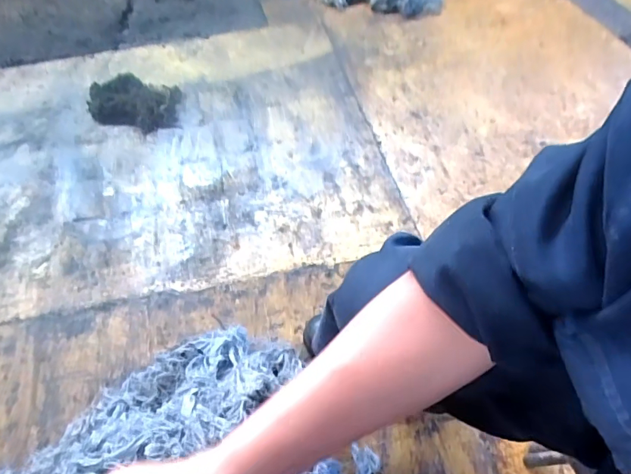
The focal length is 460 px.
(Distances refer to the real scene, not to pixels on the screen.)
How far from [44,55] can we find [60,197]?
74.1 cm

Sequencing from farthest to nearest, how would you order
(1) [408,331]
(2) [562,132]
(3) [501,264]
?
1. (2) [562,132]
2. (1) [408,331]
3. (3) [501,264]

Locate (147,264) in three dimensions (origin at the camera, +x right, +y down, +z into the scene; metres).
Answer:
(-0.362, 0.060, 0.979)

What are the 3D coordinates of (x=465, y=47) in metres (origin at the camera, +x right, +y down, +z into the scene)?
(0.424, -0.535, 1.285)

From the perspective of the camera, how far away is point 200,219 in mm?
1038

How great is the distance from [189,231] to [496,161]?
74.5cm

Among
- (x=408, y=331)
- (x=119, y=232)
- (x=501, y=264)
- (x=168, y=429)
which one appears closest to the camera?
(x=501, y=264)

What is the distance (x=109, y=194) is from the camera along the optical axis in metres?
1.110

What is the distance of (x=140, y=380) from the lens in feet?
2.474

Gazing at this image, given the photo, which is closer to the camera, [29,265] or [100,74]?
[29,265]

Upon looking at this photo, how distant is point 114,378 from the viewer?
32.50 inches

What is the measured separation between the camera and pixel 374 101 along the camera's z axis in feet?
4.029

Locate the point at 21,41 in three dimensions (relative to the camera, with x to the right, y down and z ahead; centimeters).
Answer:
(-106.4, -70.8, 164.8)

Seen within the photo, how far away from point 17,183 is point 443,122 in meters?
1.089

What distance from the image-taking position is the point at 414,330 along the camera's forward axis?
29.7cm

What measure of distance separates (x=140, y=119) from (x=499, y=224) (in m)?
1.172

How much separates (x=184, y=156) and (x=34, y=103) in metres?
0.571

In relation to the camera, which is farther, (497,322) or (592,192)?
(497,322)

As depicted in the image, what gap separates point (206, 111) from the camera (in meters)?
1.278

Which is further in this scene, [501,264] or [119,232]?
[119,232]

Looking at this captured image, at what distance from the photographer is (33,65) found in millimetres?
1499

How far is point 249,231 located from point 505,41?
0.915 meters

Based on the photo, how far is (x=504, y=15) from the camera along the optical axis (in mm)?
1375
